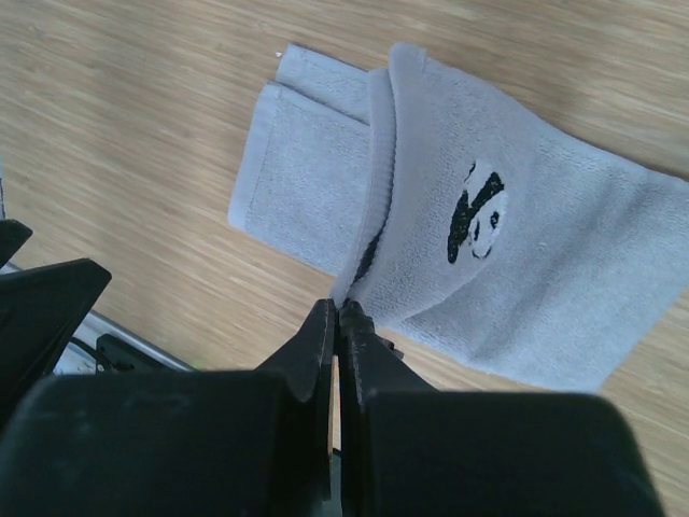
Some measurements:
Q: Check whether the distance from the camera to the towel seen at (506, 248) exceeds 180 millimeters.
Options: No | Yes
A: Yes
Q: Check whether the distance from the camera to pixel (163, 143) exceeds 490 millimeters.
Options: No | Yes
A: No
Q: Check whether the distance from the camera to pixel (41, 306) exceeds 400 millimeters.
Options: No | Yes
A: No
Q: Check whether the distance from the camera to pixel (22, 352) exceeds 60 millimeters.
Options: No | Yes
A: Yes
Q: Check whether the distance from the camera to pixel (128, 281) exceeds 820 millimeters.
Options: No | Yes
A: No
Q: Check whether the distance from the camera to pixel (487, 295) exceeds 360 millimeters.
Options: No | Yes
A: No
